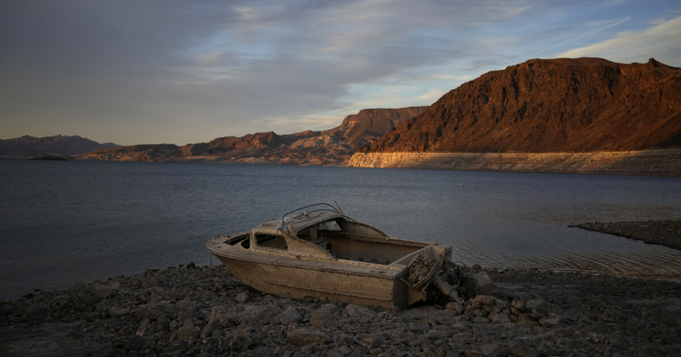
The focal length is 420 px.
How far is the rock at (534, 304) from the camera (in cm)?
693.8
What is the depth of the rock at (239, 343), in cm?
563.3
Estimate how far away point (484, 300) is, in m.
6.84
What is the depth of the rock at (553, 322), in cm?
605.9
